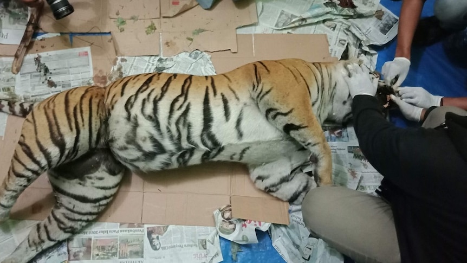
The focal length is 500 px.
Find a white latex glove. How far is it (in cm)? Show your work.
Pixel: (419, 97)
Edges: (399, 91), (440, 102)
Span in pixels = sqrt((440 - 399)**2 + (102 - 91)**2) = 42 px
True span ~ 15.3 cm
Distance = focal length * true span / span in pixels = 500 * 15.3 / 42 = 182.1 cm
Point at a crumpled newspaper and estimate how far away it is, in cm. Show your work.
Pixel: (237, 226)
Edges: (214, 218), (265, 230)
Span in pixels = sqrt((265 - 214)**2 + (230 - 218)**2) = 52 px
True span ~ 18.2 cm
Distance = focal length * true span / span in pixels = 500 * 18.2 / 52 = 175.0 cm
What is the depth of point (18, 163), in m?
1.537
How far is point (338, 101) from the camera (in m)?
1.694
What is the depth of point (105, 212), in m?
1.759
